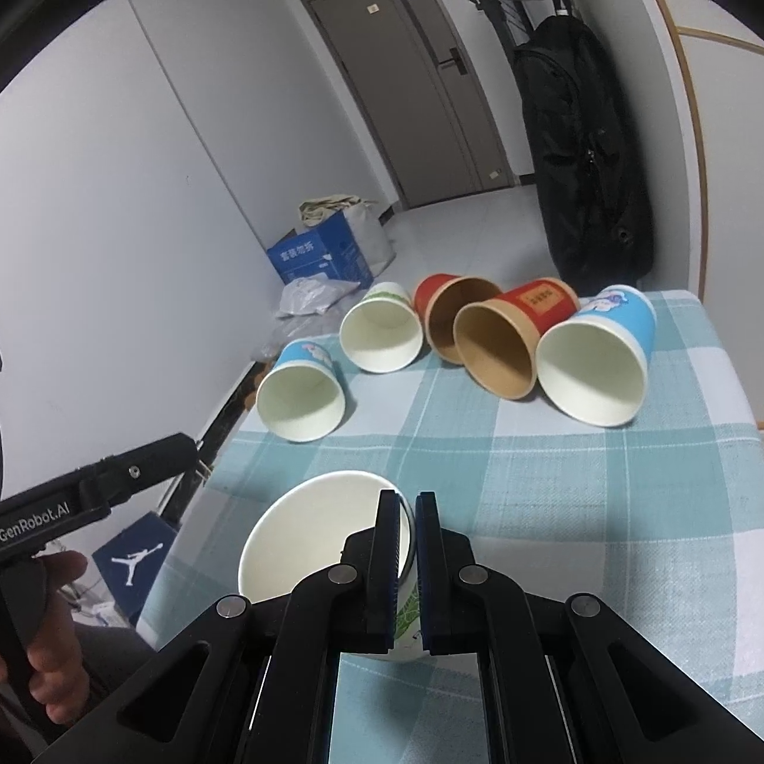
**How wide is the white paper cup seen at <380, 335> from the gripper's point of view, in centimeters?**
7.2

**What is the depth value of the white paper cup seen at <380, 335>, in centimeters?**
32.4

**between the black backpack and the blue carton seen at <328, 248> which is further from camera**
blue carton

